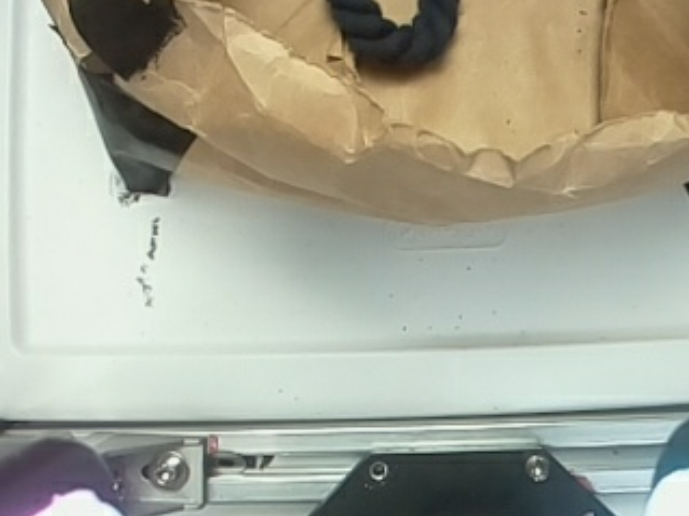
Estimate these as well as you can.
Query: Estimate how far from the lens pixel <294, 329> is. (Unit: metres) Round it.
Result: 0.28m
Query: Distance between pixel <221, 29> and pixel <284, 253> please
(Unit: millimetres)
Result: 140mm
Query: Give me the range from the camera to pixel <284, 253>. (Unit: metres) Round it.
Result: 0.29m
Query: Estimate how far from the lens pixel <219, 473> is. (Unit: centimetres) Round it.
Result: 28cm
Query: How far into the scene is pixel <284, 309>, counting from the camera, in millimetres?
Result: 284mm
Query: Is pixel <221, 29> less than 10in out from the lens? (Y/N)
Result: Y
